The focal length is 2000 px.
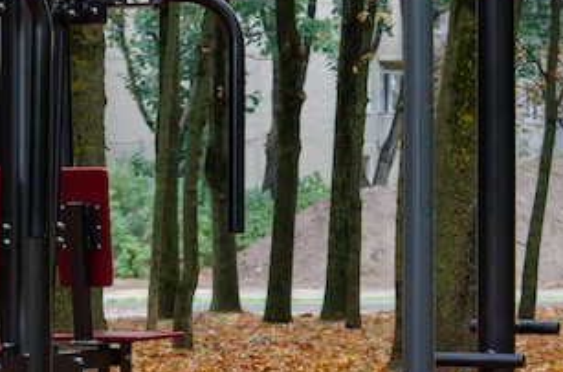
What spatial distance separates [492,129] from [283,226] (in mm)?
17531

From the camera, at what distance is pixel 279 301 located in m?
30.3

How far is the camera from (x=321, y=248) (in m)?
57.6

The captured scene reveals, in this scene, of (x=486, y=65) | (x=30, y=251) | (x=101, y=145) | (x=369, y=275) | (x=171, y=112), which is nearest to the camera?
(x=30, y=251)

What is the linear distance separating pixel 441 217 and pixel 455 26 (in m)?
1.58

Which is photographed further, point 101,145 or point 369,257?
point 369,257

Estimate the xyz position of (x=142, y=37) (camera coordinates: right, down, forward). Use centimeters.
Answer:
(-435, -464, 6246)

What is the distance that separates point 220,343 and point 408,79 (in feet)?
44.5

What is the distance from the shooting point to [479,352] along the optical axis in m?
13.4

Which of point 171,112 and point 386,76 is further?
point 386,76

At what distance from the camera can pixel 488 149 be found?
44.3ft

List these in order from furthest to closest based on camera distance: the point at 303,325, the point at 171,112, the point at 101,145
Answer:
the point at 303,325, the point at 171,112, the point at 101,145

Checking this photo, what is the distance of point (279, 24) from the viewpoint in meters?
30.9

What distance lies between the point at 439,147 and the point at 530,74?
34563 mm

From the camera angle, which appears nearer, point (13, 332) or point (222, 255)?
point (13, 332)

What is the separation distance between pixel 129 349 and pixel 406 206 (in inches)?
69.6

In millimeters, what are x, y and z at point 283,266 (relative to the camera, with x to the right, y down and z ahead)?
(28, 1243, 30859)

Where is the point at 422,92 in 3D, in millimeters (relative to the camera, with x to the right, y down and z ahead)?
(793, -525, 11260)

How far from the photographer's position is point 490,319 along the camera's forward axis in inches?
529

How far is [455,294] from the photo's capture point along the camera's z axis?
16447 mm

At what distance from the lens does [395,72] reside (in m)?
72.4

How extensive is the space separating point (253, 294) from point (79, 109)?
32034mm

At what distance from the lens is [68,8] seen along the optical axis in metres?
10.8
